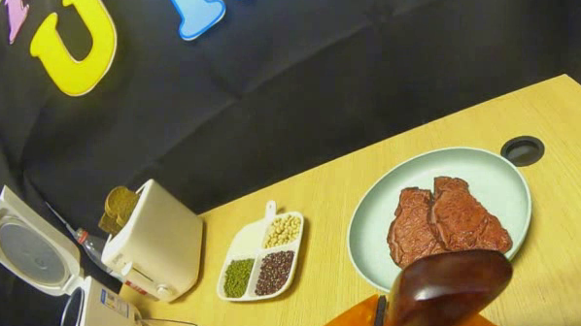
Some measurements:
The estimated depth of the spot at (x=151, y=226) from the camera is 19.8 in.
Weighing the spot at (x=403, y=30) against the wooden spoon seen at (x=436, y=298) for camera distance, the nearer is the wooden spoon seen at (x=436, y=298).
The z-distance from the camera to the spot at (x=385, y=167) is 16.8 in.
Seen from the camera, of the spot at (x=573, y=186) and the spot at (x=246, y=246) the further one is the spot at (x=246, y=246).
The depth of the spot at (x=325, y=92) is 22.6 in.
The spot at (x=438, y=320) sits 2.5 in from the camera.
